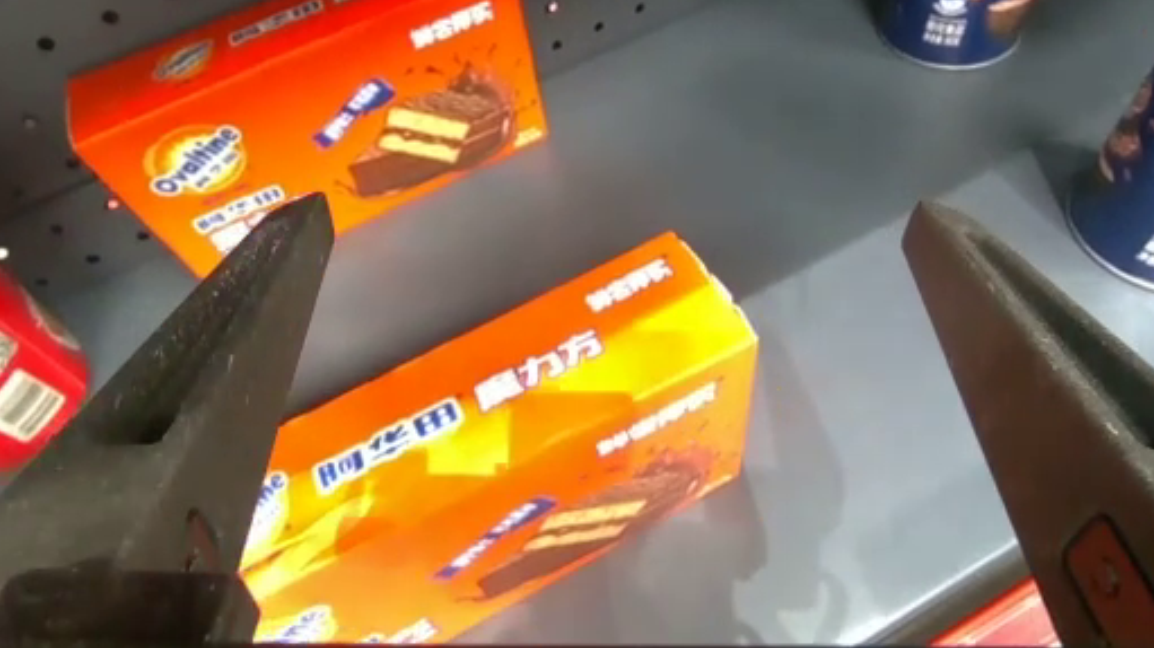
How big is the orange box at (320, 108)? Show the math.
Physical size ≈ 17.4 cm
Edge pixels: (114, 191), (525, 27)
Apparent size = √((525 - 114)² + (191 - 27)²) = 443 px
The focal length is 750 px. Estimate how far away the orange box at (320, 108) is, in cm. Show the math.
Depth = focal length × physical size / apparent size = 750 × 17.4 / 443 = 29.5 cm
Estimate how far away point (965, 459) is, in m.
0.26
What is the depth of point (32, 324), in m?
0.29
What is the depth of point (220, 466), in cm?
8.5
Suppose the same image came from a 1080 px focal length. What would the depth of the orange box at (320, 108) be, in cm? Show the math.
Depth = focal length × physical size / apparent size = 1080 × 17.4 / 443 = 42.4 cm
